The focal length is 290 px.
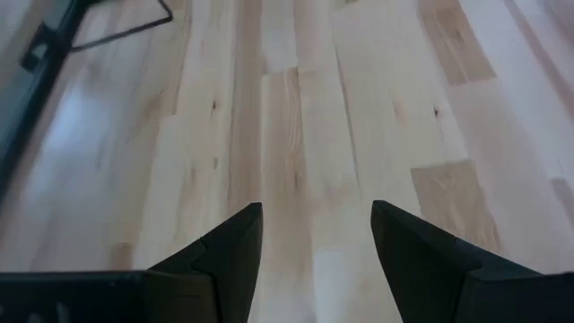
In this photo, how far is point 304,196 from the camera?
25.4cm

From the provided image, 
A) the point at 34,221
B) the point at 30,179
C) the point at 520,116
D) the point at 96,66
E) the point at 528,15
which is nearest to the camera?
the point at 520,116

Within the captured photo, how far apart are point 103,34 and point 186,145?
328mm

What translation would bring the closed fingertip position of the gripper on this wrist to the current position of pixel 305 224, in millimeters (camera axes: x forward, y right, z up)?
(133, 3, -31)

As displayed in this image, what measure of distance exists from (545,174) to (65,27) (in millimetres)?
699

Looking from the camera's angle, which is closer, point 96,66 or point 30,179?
point 30,179

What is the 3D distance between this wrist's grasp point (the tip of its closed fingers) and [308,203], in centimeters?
14.2

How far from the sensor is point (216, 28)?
0.401 metres

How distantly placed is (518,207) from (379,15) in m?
0.240

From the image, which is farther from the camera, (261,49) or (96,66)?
(96,66)

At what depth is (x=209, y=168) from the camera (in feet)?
0.975

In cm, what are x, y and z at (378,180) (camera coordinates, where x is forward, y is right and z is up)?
(24.1, 7.3, -1.3)

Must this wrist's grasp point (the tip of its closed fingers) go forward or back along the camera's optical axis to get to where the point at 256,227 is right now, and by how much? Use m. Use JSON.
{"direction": "back", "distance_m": 0.020}

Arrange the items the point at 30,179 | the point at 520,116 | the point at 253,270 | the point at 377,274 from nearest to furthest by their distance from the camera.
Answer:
the point at 253,270 < the point at 377,274 < the point at 520,116 < the point at 30,179

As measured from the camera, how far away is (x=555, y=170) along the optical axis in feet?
0.679

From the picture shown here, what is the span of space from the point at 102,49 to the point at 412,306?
55.8 cm

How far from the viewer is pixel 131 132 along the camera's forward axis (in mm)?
356

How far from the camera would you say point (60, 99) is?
0.434 m

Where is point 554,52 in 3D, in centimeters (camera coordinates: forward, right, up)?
(24.7, 22.7, 9.6)

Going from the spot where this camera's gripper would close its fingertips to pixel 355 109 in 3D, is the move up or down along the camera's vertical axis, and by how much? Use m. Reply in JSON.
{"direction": "up", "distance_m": 0.072}

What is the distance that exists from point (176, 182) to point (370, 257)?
20.4 centimetres

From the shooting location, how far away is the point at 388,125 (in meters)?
0.261

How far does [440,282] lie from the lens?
2.53 inches

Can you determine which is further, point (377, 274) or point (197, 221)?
point (197, 221)

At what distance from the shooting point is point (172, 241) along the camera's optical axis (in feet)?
0.889

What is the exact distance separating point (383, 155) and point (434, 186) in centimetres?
4.7

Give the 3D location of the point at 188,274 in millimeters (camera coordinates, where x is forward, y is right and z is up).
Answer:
(57, -20, -22)
